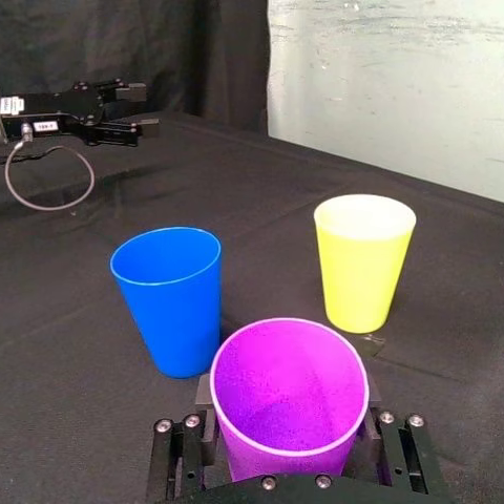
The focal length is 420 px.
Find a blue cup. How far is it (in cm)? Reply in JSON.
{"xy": [165, 270], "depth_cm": 27.5}
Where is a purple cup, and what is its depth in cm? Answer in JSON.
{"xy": [289, 380], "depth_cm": 18.7}
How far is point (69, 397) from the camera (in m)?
0.26
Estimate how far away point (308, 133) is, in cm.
100.1
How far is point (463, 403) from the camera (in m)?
0.24
